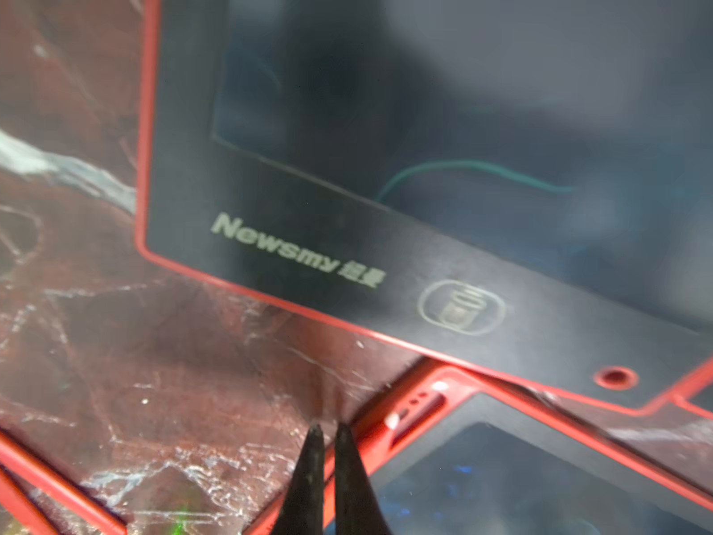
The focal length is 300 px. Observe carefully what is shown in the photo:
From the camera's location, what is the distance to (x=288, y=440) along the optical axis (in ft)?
0.338

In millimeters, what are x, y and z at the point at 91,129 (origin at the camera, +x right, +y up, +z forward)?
(-49, 24, 51)

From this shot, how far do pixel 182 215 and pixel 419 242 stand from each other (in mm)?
48

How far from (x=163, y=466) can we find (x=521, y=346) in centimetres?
13.0

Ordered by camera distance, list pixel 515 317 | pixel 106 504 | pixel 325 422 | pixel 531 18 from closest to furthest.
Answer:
pixel 531 18 → pixel 515 317 → pixel 325 422 → pixel 106 504

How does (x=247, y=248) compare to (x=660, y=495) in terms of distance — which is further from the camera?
(x=660, y=495)

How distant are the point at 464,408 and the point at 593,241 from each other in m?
0.054

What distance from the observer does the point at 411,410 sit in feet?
0.304

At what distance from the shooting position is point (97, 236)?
2.41 inches

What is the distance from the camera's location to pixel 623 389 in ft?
0.297

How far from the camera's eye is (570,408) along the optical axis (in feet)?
0.331

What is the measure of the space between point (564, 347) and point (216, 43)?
0.316 ft

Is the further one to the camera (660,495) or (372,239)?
(660,495)

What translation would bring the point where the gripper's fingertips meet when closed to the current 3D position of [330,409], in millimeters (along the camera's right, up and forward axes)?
(1, 8, 0)

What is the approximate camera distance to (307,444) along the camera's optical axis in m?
0.083

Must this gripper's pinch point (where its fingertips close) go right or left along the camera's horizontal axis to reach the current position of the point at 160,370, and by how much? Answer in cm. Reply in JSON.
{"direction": "left", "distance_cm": 4.8}

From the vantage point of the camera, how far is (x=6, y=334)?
0.239ft

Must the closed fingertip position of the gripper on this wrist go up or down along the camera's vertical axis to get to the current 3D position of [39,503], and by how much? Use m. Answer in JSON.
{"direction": "down", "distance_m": 0.048}

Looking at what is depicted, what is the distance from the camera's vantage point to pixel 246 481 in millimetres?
116

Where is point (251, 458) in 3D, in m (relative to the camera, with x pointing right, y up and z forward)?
(-0.039, -0.066, 0.108)

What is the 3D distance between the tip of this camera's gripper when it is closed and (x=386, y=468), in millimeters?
28

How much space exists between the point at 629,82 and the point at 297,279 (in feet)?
0.214

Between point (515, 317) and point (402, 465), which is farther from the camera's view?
point (402, 465)

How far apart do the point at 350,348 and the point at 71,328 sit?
7.6cm

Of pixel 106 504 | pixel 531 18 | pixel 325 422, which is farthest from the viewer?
pixel 106 504

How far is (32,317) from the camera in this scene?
2.78 inches

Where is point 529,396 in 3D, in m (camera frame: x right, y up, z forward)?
(0.052, -0.037, 0.097)
